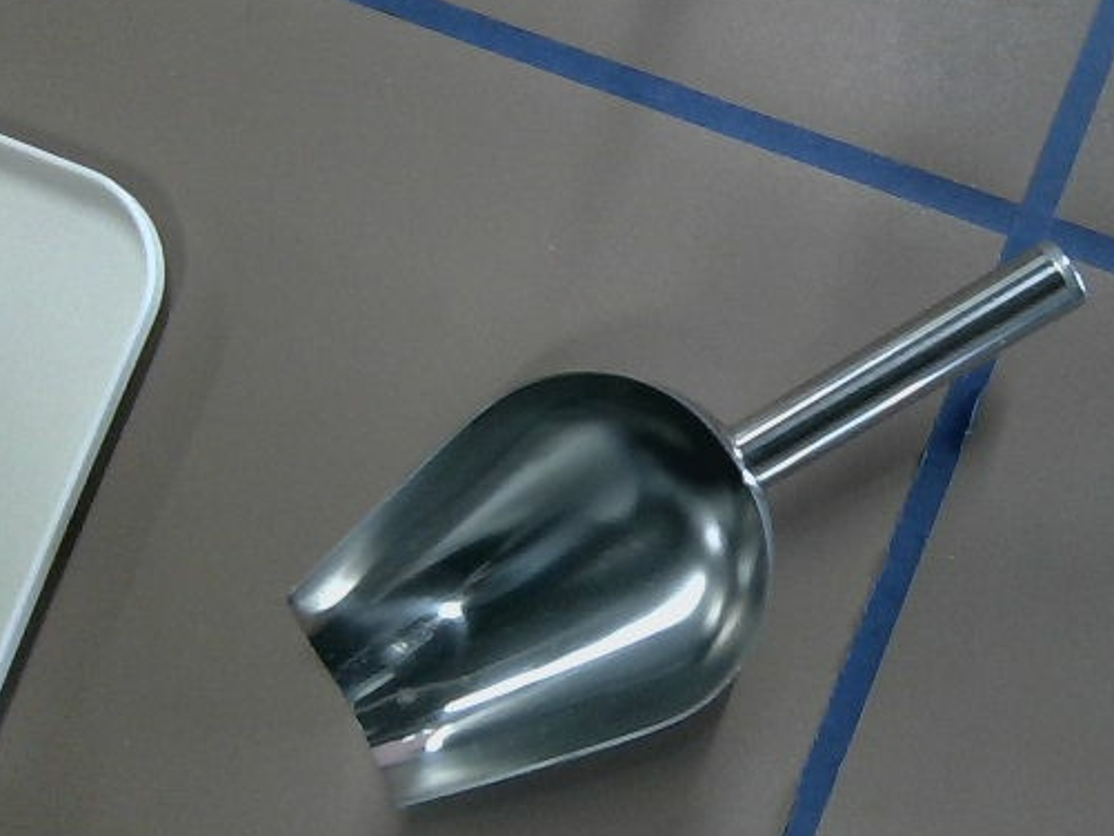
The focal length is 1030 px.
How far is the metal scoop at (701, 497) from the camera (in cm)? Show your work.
Actual span ≈ 23.9 cm
Opposite edges: (346, 693), (1082, 288)
Span in the image = √((1082 - 346)² + (693 - 288)²) = 840 px
Depth = focal length × actual span / span in the image = 1030 × 23.9 / 840 = 29.3 cm
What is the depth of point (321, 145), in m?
0.326
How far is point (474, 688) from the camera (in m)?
0.297
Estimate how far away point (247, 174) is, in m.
0.327
